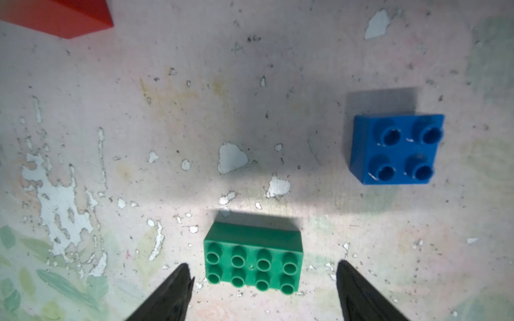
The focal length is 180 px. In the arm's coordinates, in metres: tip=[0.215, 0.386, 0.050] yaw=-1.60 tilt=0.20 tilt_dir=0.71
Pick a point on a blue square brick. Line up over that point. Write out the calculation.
Blue square brick: pixel (395, 148)
Spot straight below the gripper: (266, 234)
Offset right in the image ≈ 0.063 m
Offset up in the image ≈ 0.058 m
Image right, in the arm's axes = (cos(yaw), sin(yaw)) = (cos(-1.60), sin(-1.60)) = (-0.029, -1.000)
Image up, in the arm's axes = (-sin(yaw), cos(yaw)) = (1.000, -0.029)
Move = offset right × image right + offset up × image up = 0.063 × (-0.029, -1.000) + 0.058 × (1.000, -0.029) = (0.056, -0.065) m
New position = tip + move = (0.215, 0.386) + (0.056, -0.065) = (0.271, 0.321) m
Length of the move = √(0.056² + (-0.065)²) = 0.086 m
Already lined up (within 0.02 m)? 0.086 ≥ 0.02, so no
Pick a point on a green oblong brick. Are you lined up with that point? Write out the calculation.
Green oblong brick: pixel (253, 261)
Spot straight below the gripper: (266, 234)
Offset right in the image ≈ -0.008 m
Offset up in the image ≈ -0.015 m
Image right, in the arm's axes = (cos(yaw), sin(yaw)) = (cos(-1.60), sin(-1.60)) = (-0.029, -1.000)
Image up, in the arm's axes = (-sin(yaw), cos(yaw)) = (1.000, -0.029)
Move = offset right × image right + offset up × image up = -0.008 × (-0.029, -1.000) + (-0.015) × (1.000, -0.029) = (-0.015, 0.008) m
New position = tip + move = (0.215, 0.386) + (-0.015, 0.008) = (0.200, 0.394) m
Length of the move = √((-0.015)² + 0.008²) = 0.017 m
Lined up (within 0.02 m)? 0.017 < 0.02, so yes
